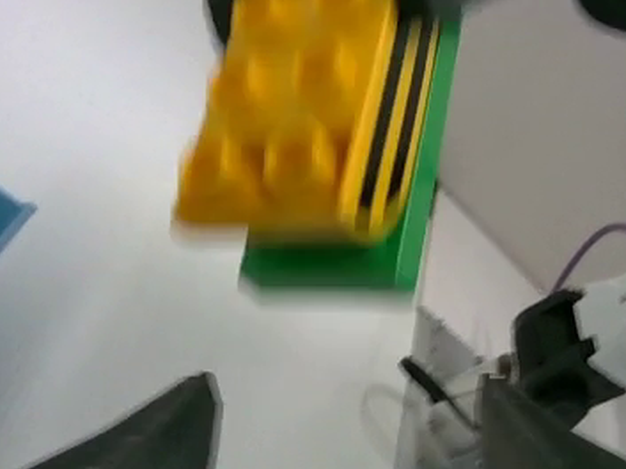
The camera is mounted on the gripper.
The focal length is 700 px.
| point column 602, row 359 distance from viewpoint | 45.6 centimetres |
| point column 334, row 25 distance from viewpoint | 11.4 centimetres |
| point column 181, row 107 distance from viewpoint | 55.9 centimetres |
